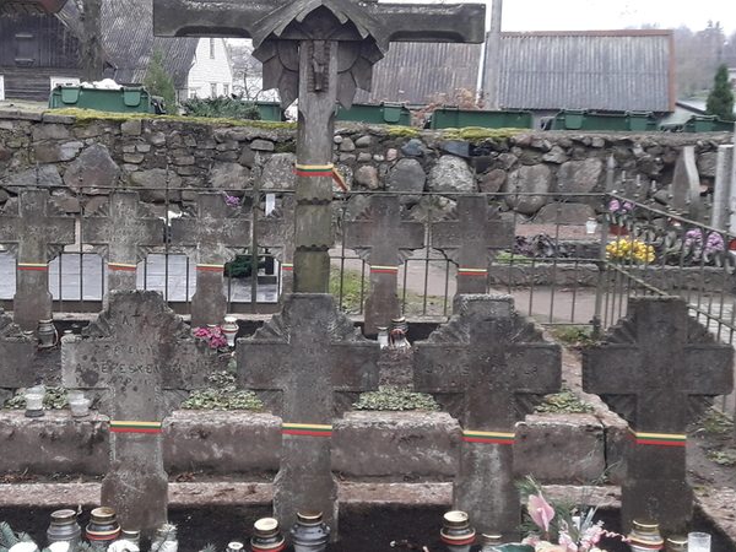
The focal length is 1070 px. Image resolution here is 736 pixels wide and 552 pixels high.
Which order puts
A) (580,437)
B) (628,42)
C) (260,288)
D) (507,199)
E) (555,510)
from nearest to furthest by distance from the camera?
(555,510) → (580,437) → (260,288) → (507,199) → (628,42)

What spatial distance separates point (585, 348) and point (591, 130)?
11820mm

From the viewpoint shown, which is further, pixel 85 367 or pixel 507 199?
pixel 507 199

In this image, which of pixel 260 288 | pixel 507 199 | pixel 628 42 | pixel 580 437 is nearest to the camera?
pixel 580 437

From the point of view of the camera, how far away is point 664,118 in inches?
1137

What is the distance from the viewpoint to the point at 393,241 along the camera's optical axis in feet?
27.2

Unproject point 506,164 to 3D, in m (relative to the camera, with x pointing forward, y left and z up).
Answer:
(14.84, -1.87, 1.52)

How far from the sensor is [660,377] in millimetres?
4458

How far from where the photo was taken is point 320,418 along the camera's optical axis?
4.40m

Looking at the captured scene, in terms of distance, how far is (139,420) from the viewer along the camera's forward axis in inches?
170

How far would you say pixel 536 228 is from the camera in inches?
565

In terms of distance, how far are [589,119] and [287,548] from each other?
1277cm

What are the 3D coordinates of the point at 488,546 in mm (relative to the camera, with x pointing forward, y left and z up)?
(4116, -454, -1026)

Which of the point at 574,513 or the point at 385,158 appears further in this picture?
the point at 385,158

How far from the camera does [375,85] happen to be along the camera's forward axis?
1464 inches

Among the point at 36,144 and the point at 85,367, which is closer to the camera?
the point at 85,367

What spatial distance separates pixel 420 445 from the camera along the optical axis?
18.7 feet

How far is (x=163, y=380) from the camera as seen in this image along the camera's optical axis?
4290mm

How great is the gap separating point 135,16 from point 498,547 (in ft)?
132

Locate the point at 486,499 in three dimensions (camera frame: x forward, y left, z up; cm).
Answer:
(442, -48, -91)

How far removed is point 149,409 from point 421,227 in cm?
430

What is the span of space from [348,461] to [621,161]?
1017 cm

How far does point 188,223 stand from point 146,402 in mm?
4042
